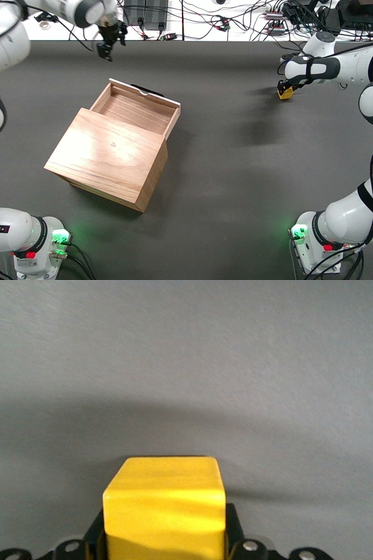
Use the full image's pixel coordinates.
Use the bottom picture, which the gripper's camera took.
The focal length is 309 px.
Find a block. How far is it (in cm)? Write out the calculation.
Pixel: (163, 537)
Edge pixels: (104, 529), (225, 527)
Size in pixels = √((225 − 104)² + (529 − 527)²) = 121 px
Actual size ≈ 4.9 cm
Distance = focal length × actual size / size in pixels = 309 × 4.9 / 121 = 12.5 cm
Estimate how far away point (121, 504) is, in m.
0.12
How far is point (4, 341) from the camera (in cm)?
17.3
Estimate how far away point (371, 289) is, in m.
0.17
